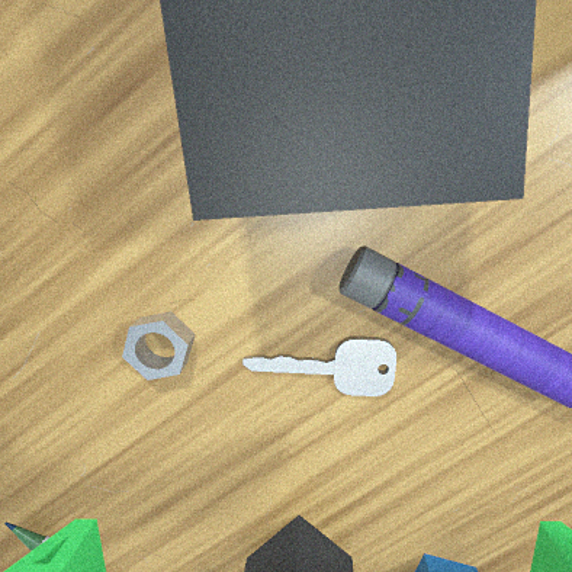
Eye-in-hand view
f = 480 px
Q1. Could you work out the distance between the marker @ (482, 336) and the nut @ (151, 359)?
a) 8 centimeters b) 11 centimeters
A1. b) 11 centimeters

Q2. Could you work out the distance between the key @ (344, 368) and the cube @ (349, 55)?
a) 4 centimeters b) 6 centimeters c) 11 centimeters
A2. c) 11 centimeters

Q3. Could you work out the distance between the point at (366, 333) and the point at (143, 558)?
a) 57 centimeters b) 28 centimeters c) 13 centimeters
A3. c) 13 centimeters

